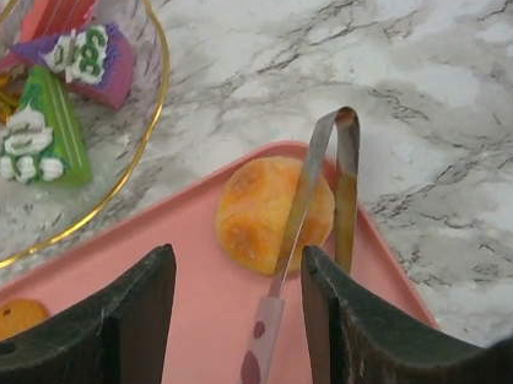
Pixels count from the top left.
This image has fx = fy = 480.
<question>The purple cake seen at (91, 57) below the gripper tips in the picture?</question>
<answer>no</answer>
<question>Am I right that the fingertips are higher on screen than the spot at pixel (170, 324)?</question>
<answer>yes</answer>
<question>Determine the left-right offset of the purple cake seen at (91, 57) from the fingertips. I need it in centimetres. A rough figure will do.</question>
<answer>left 9 cm</answer>
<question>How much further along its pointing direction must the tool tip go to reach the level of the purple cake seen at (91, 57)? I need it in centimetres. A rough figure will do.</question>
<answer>17 cm</answer>
